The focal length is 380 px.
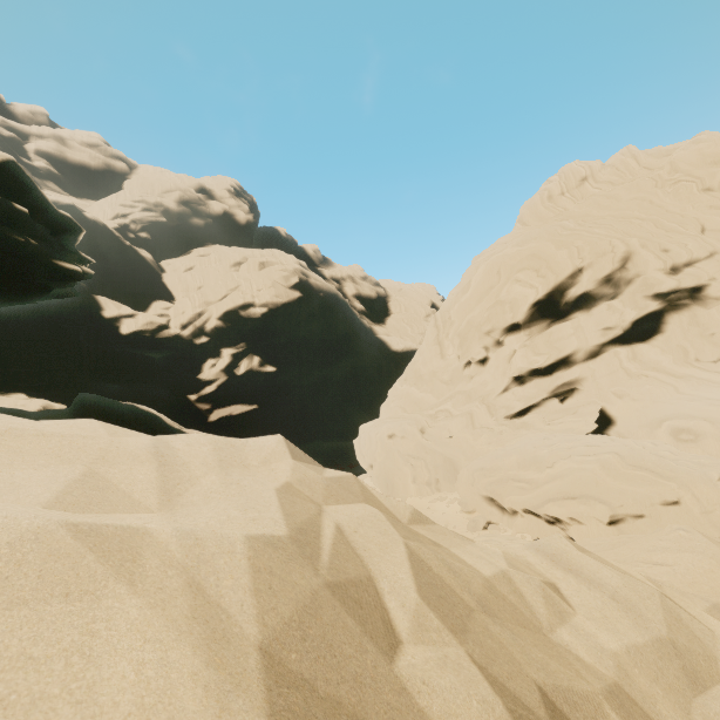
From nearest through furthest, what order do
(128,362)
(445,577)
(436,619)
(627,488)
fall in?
(436,619) < (445,577) < (627,488) < (128,362)

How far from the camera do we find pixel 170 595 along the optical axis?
1086 mm

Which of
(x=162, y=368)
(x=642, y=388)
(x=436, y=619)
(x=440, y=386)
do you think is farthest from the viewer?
(x=162, y=368)

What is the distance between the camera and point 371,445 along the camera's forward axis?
3689 centimetres

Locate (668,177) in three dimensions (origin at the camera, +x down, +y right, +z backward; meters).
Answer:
(-16.93, 28.69, -34.69)

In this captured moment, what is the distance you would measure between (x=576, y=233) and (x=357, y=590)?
35.0m

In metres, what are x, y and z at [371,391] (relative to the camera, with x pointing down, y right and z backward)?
(6.21, 2.23, -75.00)

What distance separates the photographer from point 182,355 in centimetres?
5415

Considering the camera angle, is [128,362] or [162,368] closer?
[128,362]

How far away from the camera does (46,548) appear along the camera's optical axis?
106 cm

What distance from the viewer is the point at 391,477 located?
32001 millimetres

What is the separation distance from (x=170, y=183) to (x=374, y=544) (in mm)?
86236

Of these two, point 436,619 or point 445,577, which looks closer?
point 436,619

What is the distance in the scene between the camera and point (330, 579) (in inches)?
58.1

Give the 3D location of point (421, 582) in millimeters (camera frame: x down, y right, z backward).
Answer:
(1071, 297, -1819)

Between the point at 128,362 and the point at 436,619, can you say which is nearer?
the point at 436,619

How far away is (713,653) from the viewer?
2.40 metres

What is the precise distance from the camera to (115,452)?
6.96 ft

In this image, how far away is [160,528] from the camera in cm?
134

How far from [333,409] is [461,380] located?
3434cm

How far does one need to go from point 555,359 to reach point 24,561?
102ft

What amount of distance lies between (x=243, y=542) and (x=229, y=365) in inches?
2239

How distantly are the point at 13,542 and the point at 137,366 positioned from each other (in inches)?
2278
